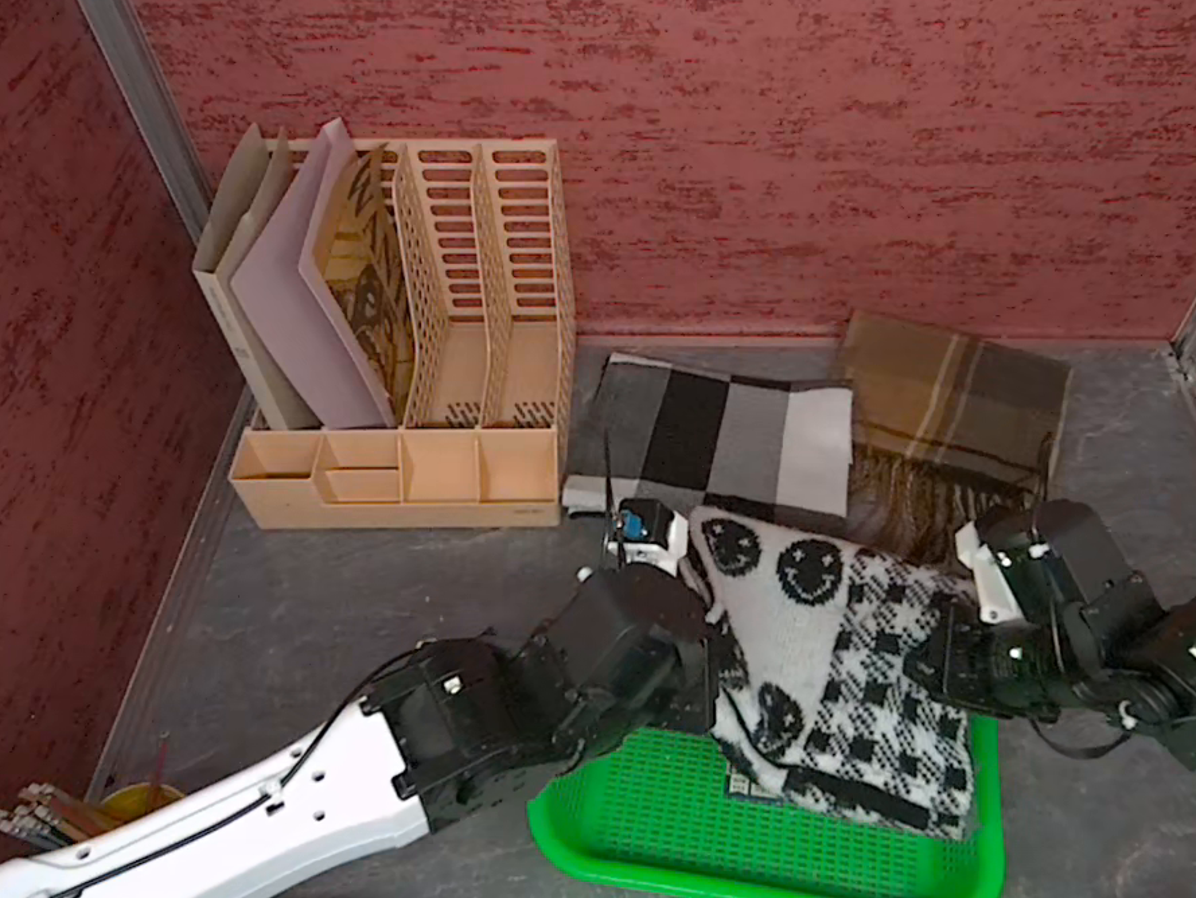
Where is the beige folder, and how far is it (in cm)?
(276, 405), 99.3 cm
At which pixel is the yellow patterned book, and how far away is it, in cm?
(359, 268), 101.2 cm
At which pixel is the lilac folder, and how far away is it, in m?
(323, 372), 1.012 m
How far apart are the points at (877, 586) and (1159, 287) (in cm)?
67.0
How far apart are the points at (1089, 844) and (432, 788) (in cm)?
65.2
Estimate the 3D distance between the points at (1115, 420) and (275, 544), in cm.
96.8
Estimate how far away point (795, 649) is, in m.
0.813
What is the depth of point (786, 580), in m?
0.847
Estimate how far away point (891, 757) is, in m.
0.730
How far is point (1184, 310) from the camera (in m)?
1.230
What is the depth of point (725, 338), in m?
1.265
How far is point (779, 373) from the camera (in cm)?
120.8
